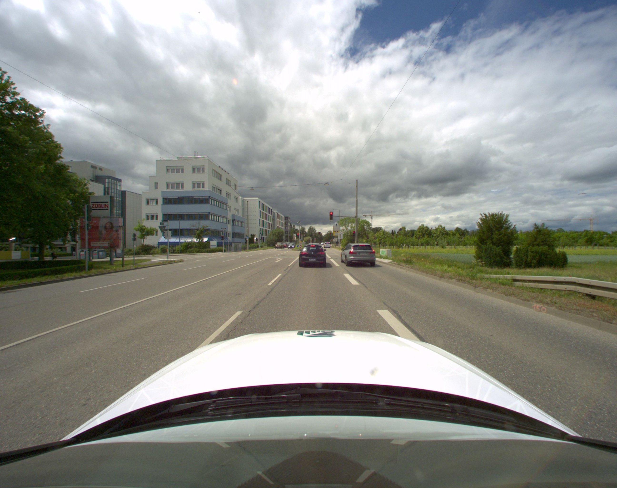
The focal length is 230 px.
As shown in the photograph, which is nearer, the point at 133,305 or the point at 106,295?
the point at 133,305

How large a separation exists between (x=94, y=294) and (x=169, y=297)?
2.91m

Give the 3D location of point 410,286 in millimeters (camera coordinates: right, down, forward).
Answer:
(3371, 1469, 7919)

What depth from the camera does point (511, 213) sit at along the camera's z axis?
21166 mm

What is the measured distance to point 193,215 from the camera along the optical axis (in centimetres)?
5292

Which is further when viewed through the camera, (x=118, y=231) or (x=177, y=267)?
(x=118, y=231)

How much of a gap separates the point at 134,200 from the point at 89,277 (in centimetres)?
7300

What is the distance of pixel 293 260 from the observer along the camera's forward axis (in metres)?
19.8

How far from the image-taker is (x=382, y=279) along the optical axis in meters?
9.39

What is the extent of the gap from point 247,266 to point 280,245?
4392 centimetres

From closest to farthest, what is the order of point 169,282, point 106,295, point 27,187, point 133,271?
point 106,295 → point 169,282 → point 133,271 → point 27,187

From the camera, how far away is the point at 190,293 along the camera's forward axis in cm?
726

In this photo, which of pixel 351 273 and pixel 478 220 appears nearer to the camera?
pixel 351 273

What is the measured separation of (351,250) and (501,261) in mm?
14429

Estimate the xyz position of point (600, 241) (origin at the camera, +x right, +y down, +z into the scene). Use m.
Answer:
(79.22, -0.44, 63.59)

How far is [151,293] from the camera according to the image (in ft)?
24.0

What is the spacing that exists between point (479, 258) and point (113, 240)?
35.4m

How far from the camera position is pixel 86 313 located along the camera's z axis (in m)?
5.30

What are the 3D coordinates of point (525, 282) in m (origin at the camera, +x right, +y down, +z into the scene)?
(5.88, 1.08, 6.39)

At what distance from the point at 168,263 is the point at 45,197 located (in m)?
8.72

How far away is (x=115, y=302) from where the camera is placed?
248 inches

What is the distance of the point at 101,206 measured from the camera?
22.7 metres

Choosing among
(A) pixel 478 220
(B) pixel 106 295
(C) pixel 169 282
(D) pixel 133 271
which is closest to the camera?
(B) pixel 106 295
